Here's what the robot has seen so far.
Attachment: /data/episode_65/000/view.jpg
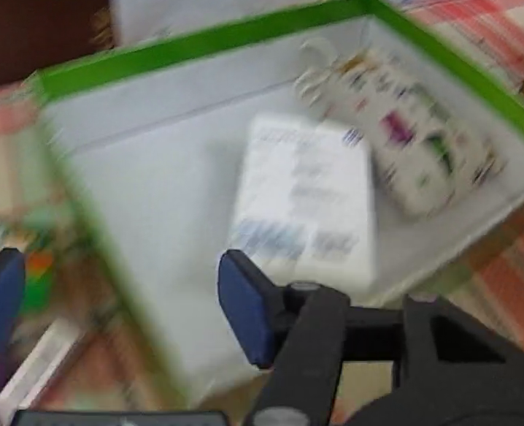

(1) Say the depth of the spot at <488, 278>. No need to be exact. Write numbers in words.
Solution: three hundred fifteen millimetres
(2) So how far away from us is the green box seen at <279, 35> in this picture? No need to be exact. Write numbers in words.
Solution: three hundred sixty-nine millimetres
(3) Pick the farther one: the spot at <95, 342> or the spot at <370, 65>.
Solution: the spot at <370, 65>
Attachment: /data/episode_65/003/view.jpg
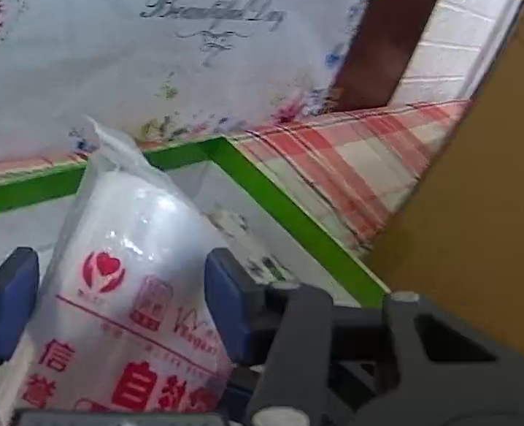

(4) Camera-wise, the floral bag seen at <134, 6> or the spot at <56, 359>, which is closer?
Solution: the spot at <56, 359>
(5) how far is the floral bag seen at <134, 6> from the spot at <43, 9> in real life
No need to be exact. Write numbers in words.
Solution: seventy-three millimetres
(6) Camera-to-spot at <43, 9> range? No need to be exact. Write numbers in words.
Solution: three hundred five millimetres
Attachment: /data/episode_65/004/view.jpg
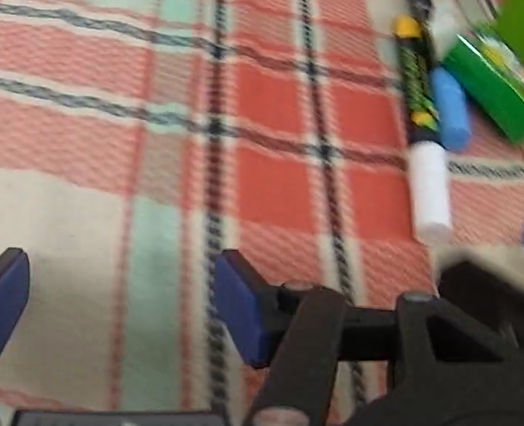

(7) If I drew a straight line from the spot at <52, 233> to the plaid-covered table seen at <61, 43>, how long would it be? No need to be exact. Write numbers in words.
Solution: ninety-four millimetres
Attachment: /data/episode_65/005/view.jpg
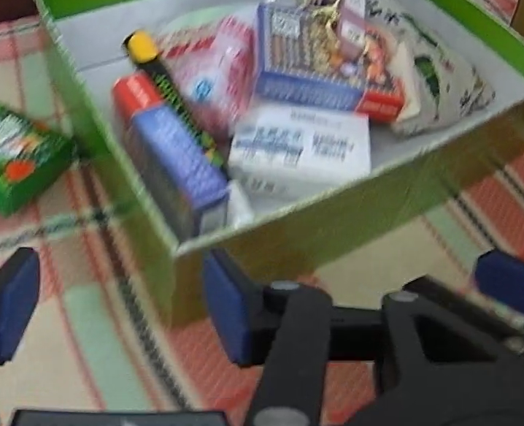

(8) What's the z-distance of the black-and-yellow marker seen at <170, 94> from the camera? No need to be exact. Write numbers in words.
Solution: two hundred sixty-five millimetres
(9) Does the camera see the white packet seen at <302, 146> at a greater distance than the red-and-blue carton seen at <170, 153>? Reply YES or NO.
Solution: YES
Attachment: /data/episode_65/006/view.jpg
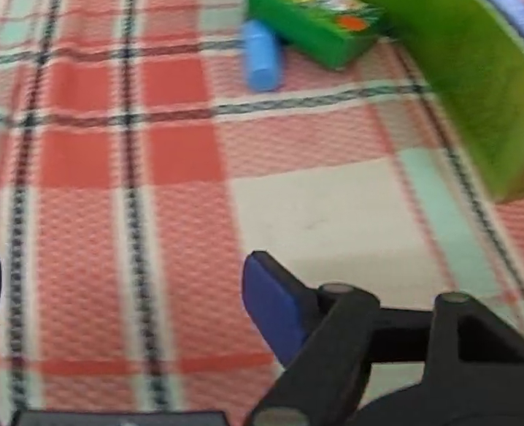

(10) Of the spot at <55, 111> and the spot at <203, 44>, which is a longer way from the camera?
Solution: the spot at <203, 44>
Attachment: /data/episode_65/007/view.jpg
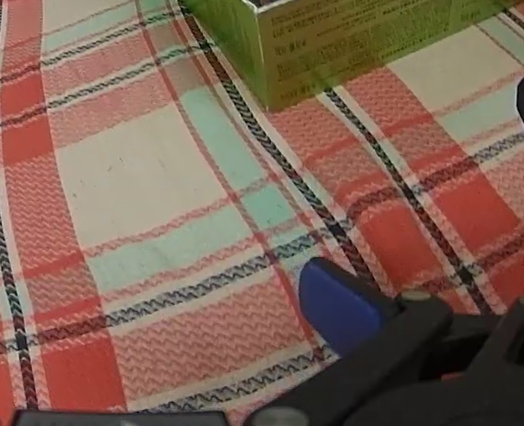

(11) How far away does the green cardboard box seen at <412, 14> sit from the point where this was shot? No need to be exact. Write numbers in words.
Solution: two hundred eighty-seven millimetres
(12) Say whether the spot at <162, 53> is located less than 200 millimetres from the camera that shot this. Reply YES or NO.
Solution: NO
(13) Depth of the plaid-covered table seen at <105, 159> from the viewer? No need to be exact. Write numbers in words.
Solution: two hundred eighty-six millimetres
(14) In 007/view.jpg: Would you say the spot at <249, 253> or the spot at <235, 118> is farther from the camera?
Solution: the spot at <235, 118>
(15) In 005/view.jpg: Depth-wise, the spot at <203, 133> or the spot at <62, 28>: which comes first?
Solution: the spot at <203, 133>
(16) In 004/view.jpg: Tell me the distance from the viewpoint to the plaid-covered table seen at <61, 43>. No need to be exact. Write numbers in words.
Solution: two hundred sixteen millimetres
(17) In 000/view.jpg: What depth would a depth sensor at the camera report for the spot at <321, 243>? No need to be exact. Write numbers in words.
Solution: two hundred seventy-two millimetres
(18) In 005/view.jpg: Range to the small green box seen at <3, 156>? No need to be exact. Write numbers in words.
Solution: two hundred fifty-nine millimetres
